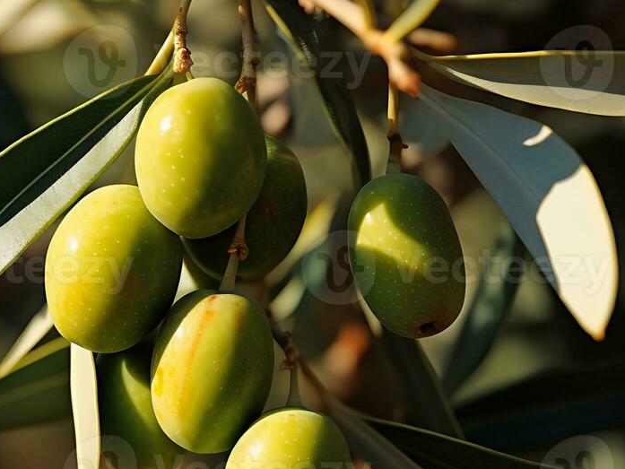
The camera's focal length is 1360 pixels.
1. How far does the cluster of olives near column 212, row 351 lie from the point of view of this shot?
18 centimeters
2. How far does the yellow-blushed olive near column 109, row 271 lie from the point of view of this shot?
18 centimeters
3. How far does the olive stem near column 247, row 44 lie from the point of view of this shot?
18 centimeters
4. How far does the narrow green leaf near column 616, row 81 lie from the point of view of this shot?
18 centimeters
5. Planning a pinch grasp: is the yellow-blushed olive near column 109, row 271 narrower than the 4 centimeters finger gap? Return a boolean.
True
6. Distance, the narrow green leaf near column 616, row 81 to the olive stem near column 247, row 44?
5 centimeters
